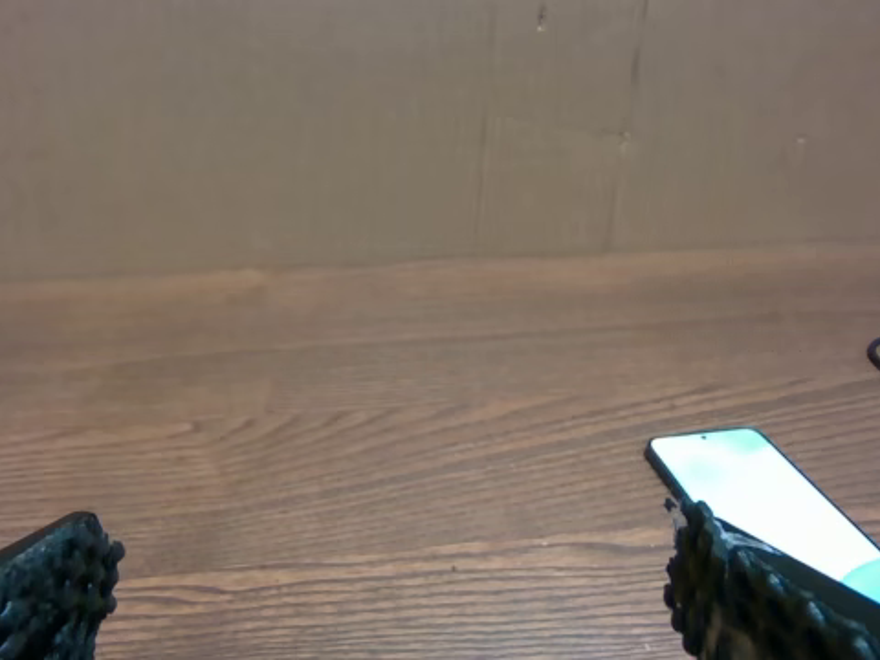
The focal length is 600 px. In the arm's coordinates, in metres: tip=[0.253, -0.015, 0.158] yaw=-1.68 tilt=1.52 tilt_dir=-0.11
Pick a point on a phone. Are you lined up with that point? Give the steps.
Phone: pixel (719, 466)
Where the gripper would land if lowered straight down: below the picture
Error right in the picture ≈ 0.190 m
Error up in the picture ≈ 0.196 m
Picture right, in the arm's axes = (cos(yaw), sin(yaw)) = (cos(-1.68), sin(-1.68)) = (-0.109, -0.994)
Picture up, in the arm's axes = (-sin(yaw), cos(yaw)) = (0.994, -0.109)
Move = error right * picture right + error up * picture up = 0.190 * (-0.109, -0.994) + 0.196 * (0.994, -0.109) = (0.174, -0.210) m
Goal = tip + move = (0.253, -0.015) + (0.174, -0.210) = (0.427, -0.225) m
Length of the move = sqrt(0.174^2 + (-0.210)^2) = 0.273 m
Lined up (within 0.02 m)? 0.273 >= 0.02, so no
